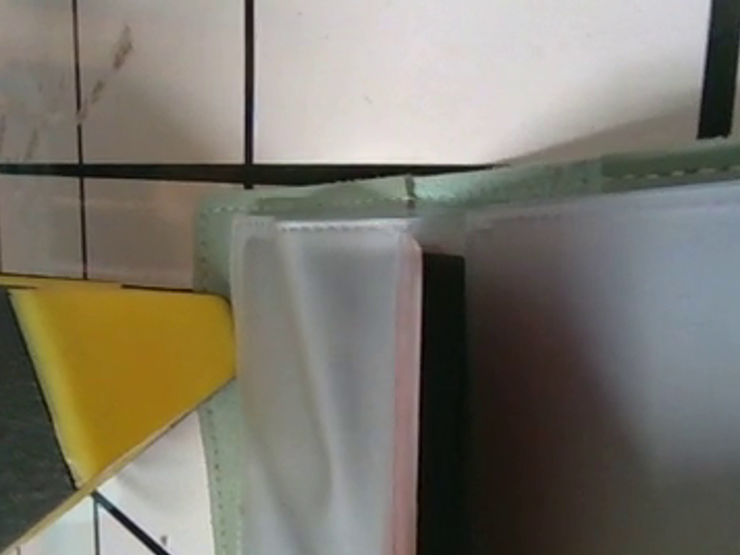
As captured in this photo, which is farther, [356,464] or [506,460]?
[356,464]

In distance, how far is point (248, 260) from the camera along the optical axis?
15.3 centimetres

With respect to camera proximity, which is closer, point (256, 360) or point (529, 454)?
point (529, 454)

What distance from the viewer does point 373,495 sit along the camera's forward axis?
12.7 cm

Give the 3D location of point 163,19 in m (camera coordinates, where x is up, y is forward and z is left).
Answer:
(0.058, 0.194, 0.047)

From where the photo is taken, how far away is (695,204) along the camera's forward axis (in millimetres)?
76

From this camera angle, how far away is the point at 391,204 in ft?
0.42

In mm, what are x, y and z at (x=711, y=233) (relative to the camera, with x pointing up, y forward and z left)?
(4, 75, -31)

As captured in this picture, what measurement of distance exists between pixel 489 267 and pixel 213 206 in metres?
0.09

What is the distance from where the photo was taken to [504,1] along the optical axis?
0.362ft

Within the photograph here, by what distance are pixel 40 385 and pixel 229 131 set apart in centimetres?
6.4

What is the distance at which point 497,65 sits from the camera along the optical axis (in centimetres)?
11.1

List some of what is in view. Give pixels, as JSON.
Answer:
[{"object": "clear pockets", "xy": [707, 470]}]

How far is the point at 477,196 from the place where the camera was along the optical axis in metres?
0.11

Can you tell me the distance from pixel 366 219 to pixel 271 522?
0.06m

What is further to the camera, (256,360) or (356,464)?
(256,360)

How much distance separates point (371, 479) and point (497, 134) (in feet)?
0.18

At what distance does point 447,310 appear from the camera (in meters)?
0.10
